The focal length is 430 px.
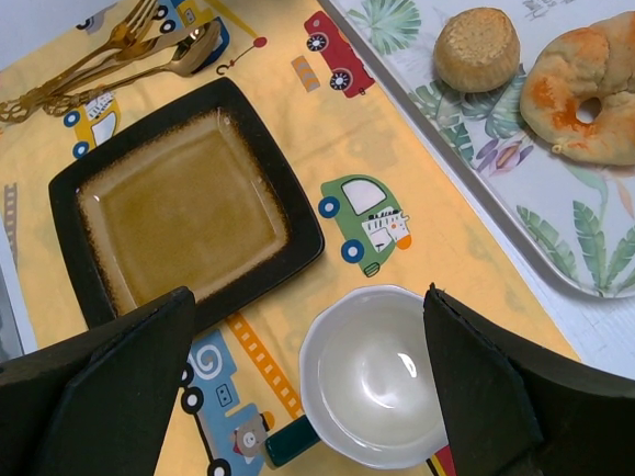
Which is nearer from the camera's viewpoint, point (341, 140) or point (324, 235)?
point (324, 235)

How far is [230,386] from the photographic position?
320 mm

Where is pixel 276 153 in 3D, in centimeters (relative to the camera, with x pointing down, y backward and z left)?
(-6.8, -34.7, 3.2)

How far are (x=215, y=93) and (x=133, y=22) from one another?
0.16 m

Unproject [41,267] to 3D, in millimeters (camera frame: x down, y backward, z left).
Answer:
(26, -388, 249)

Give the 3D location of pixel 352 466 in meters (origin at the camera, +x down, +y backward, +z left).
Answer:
(0.156, -0.287, -0.024)

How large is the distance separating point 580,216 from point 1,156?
1.746 feet

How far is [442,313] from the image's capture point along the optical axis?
0.12m

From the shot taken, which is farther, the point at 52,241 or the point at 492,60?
the point at 52,241

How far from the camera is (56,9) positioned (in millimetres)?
494

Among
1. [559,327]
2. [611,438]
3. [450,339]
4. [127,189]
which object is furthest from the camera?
[127,189]

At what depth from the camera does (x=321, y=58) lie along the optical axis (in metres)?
0.40

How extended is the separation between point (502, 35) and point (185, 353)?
0.32 metres

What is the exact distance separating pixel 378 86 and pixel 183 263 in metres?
0.23

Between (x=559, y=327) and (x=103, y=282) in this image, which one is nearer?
(x=559, y=327)

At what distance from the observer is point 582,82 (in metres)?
0.30

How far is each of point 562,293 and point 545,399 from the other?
0.876 ft

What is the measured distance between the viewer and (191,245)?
35.8 cm

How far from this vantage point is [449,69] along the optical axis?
1.095ft

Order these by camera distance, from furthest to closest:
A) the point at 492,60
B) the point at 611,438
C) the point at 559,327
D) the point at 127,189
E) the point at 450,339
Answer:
the point at 127,189 → the point at 492,60 → the point at 559,327 → the point at 450,339 → the point at 611,438

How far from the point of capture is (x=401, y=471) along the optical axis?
0.28m

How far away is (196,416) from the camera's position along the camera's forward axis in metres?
0.32

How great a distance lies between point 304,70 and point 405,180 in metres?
0.14
